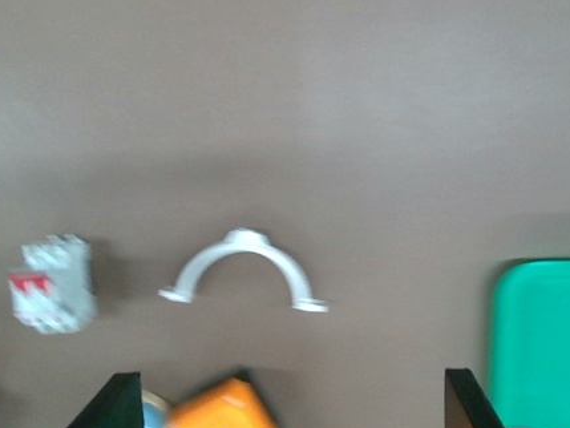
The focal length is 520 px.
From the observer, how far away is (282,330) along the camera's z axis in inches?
20.77

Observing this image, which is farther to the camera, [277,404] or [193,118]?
[277,404]

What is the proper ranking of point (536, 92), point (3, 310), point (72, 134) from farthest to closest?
1. point (3, 310)
2. point (72, 134)
3. point (536, 92)

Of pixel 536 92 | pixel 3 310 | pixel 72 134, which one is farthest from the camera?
pixel 3 310

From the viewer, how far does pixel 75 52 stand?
0.497 m

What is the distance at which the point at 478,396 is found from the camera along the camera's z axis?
12.8 centimetres

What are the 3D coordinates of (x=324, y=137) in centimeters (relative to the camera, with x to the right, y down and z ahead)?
(3.9, -7.4, 49.2)

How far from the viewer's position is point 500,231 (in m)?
0.495

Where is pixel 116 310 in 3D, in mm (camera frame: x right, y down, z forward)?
(-169, 96, 537)

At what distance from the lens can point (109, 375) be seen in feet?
1.802

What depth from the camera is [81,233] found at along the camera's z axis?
52.7 cm

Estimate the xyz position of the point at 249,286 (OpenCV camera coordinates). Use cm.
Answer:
(-3.5, 7.2, 52.2)

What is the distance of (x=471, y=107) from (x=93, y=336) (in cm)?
44.1

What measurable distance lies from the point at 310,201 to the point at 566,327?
0.291 m

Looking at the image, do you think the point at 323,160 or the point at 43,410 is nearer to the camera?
the point at 323,160

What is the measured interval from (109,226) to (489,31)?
414 mm

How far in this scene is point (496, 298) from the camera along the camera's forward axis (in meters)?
0.489

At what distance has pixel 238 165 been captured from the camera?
503 mm

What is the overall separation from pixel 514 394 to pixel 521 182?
219mm

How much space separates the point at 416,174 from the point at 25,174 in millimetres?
382

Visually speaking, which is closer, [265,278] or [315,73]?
[315,73]

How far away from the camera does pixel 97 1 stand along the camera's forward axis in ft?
1.598

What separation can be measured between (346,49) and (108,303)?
13.56 inches
